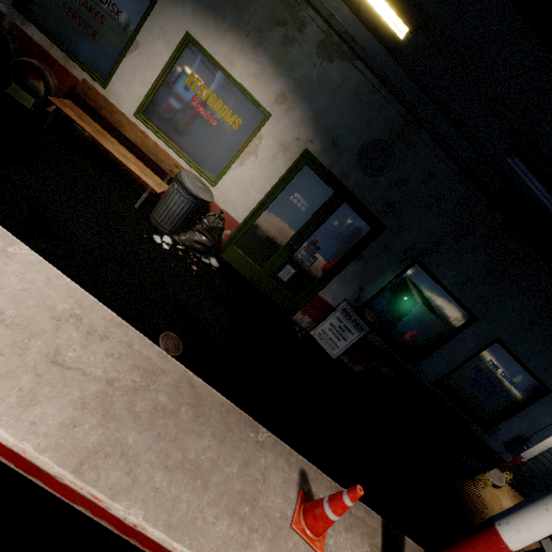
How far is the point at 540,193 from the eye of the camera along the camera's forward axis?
143 inches

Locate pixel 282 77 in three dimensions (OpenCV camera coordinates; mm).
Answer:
(124, -3104, 5298)

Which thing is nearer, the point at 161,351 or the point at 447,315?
the point at 161,351

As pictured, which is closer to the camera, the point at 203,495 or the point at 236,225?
the point at 203,495

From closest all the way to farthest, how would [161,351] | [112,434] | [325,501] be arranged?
[112,434]
[325,501]
[161,351]

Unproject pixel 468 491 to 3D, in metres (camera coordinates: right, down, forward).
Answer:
(3.97, 4.42, 6.82)

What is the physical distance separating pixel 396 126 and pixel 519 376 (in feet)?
17.9

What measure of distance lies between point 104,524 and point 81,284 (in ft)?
7.78

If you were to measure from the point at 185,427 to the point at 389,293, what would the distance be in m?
4.42

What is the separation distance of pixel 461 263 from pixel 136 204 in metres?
5.67

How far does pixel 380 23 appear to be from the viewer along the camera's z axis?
4142 mm

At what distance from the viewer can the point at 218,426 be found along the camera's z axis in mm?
3568

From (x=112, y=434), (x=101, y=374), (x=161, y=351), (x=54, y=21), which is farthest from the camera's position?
(x=54, y=21)

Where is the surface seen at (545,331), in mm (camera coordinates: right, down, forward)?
(5063, 1025, 6072)

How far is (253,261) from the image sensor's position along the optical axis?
6.62 m

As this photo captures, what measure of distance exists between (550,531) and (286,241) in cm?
504

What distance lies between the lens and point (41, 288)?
132 inches

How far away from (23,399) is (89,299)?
1.21 m

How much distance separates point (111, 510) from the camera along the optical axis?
2501 mm

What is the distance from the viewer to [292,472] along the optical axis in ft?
12.4

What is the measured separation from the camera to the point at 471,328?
20.7 feet

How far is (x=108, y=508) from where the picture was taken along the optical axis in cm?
250

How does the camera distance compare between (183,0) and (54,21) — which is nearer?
(183,0)
